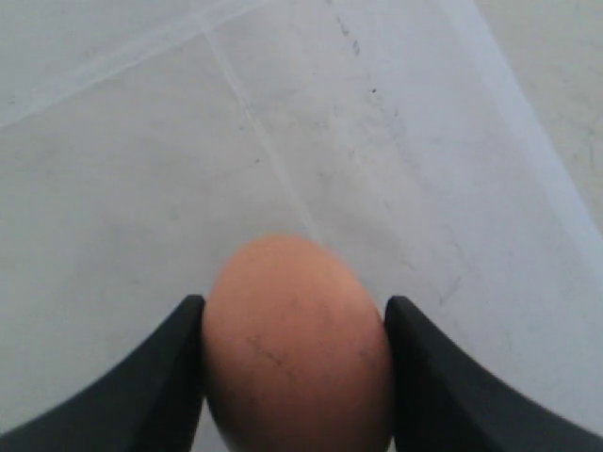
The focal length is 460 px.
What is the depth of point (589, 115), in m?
0.15
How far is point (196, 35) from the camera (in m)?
0.15
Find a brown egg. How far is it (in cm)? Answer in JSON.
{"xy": [298, 363], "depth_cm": 8.6}
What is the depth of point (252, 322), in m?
0.09
